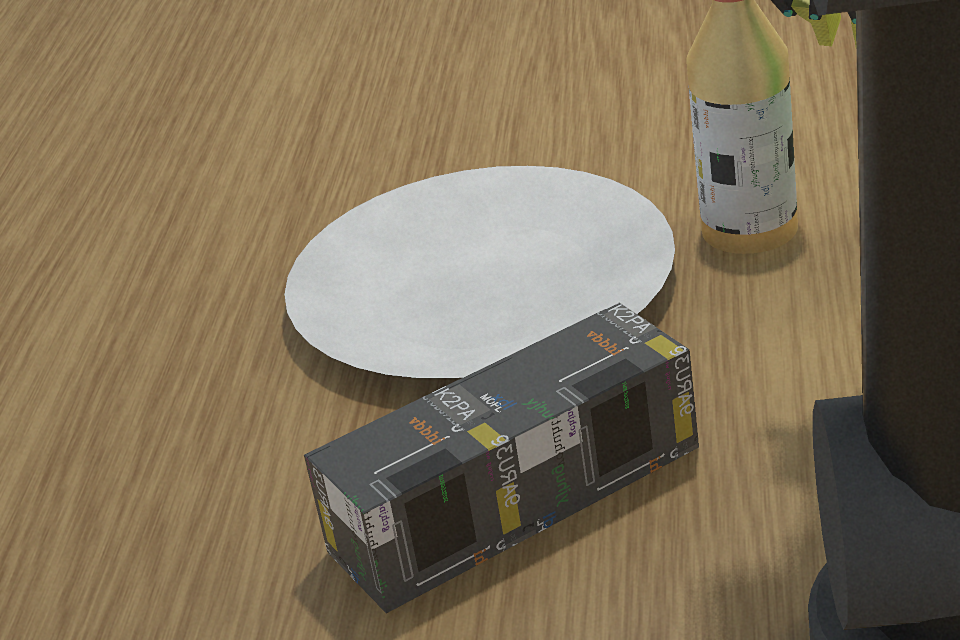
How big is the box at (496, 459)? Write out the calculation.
Actual size ≈ 22.5 cm
Opposite edges: (325, 543), (690, 366)
Size in pixels = √((690 - 325)² + (543 - 366)²) = 406 px
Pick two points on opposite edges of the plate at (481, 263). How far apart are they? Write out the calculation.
Actual size ≈ 25.8 cm
Opposite edges: (298, 330), (650, 202)
Size in pixels = √((650 - 298)² + (330 - 202)²) = 375 px
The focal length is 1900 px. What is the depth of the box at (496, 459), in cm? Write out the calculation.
Depth = focal length × actual size / size in pixels = 1900 × 22.5 / 406 = 105.3 cm
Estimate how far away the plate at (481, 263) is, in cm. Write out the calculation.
Depth = focal length × actual size / size in pixels = 1900 × 25.8 / 375 = 130.7 cm
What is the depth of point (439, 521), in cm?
100.4
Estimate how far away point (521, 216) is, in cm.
132.7
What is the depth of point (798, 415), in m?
1.104
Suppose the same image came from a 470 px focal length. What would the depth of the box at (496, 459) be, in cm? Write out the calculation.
Depth = focal length × actual size / size in pixels = 470 × 22.5 / 406 = 26.0 cm
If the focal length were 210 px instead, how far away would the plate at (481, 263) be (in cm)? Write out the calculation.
Depth = focal length × actual size / size in pixels = 210 × 25.8 / 375 = 14.4 cm
